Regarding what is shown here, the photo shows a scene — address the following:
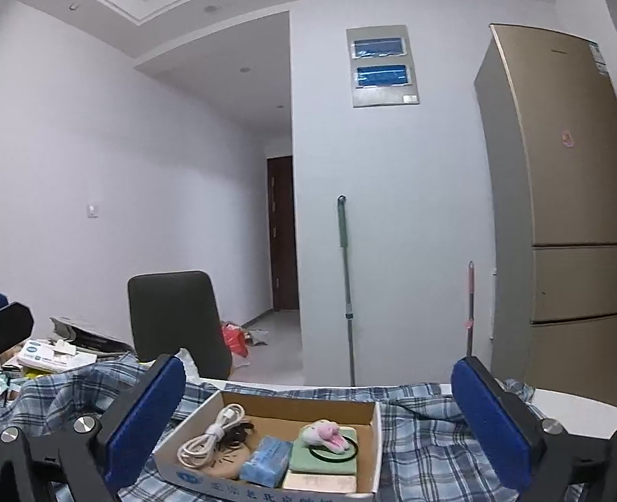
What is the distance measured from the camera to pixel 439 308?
135.6cm

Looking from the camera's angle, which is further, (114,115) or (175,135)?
(175,135)

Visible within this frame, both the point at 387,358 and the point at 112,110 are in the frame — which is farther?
the point at 112,110

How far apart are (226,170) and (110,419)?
11.582 feet

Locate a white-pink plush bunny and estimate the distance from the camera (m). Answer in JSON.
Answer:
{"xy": [324, 433], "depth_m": 0.300}

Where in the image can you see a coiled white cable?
[210,439]

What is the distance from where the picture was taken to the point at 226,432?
12.97 inches

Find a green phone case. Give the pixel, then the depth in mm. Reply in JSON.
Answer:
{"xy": [302, 461], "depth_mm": 277}

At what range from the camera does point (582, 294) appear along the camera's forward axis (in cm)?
74.6

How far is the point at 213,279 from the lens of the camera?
3037 millimetres

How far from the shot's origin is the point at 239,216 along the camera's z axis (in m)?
3.635

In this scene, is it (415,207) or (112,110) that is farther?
(112,110)

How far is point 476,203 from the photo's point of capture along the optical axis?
129.7 cm

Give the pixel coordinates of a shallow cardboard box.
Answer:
[266,487]

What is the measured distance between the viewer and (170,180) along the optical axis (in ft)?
7.964

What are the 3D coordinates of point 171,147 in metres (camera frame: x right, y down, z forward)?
(-1.170, -0.892, 2.412)

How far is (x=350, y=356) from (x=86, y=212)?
1.756 meters

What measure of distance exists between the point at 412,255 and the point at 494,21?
1444 mm

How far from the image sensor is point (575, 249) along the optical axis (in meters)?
0.752

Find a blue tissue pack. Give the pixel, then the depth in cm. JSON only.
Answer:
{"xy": [266, 459], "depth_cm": 28.4}

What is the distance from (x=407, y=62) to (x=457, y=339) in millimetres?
1390

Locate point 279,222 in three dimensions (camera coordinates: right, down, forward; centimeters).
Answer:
(-40.3, -40.1, 437.4)
